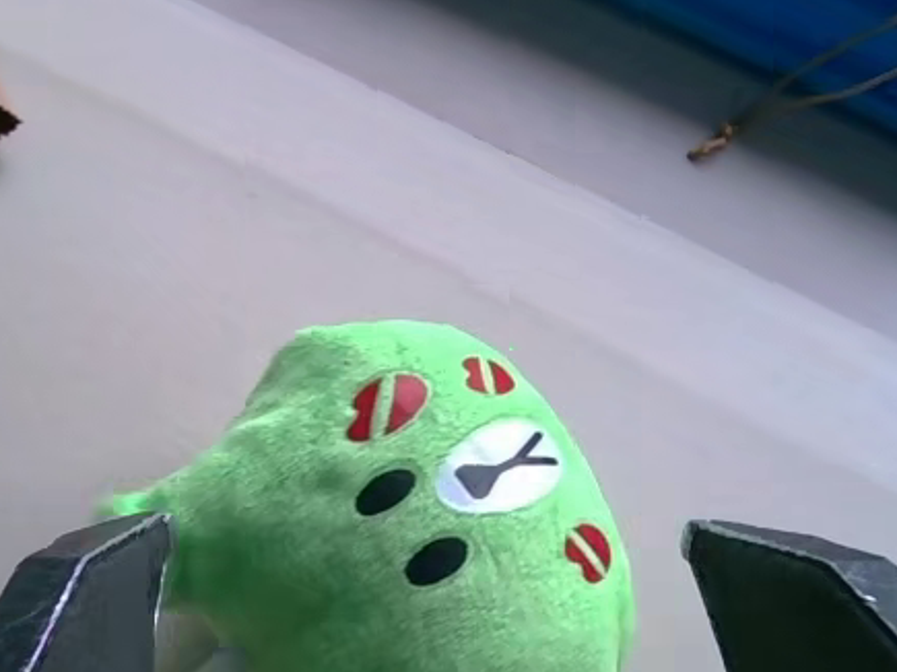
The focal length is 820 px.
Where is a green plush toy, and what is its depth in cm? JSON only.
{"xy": [399, 536], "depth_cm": 13.3}
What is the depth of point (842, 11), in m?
0.270
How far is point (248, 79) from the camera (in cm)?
24.1
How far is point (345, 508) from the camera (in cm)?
13.5
